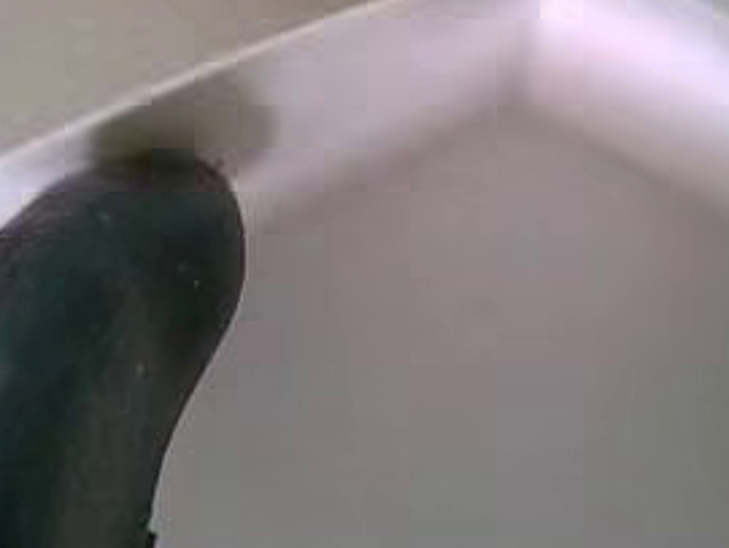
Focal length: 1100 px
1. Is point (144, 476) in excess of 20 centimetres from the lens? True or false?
False.
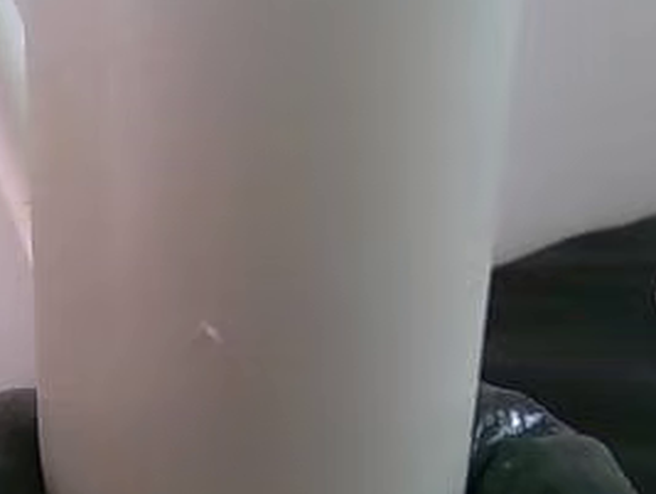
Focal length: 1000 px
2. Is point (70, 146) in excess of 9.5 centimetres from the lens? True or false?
False.
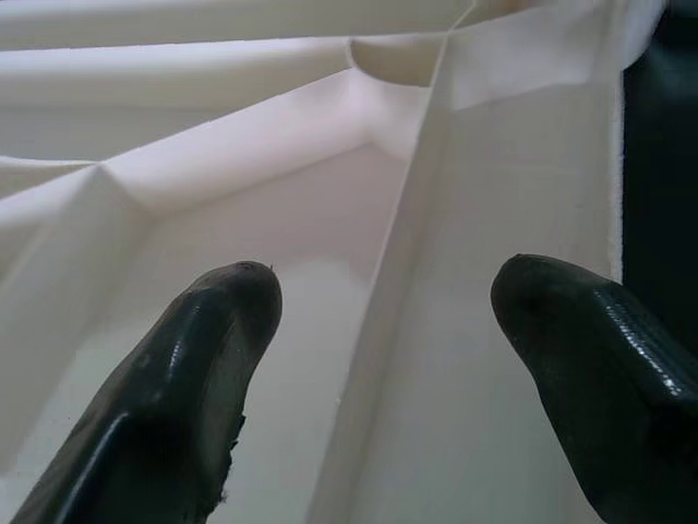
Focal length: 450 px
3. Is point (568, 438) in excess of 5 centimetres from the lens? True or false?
True.
